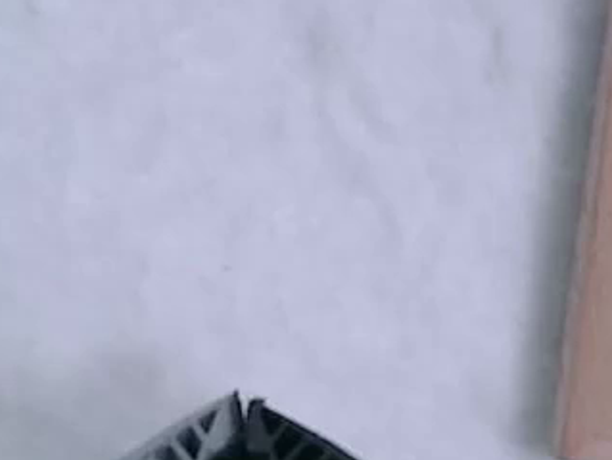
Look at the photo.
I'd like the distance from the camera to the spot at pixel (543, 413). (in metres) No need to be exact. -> It's 0.13 m away.
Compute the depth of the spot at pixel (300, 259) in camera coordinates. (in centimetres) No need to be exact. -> It's 13 cm away.
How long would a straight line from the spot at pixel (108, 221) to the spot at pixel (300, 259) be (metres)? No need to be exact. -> The distance is about 0.03 m.
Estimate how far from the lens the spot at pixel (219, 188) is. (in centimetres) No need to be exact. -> Estimated at 14 cm.
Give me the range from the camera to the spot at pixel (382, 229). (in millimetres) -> That's 134 mm.
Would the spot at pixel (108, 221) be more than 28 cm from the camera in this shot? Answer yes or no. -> no
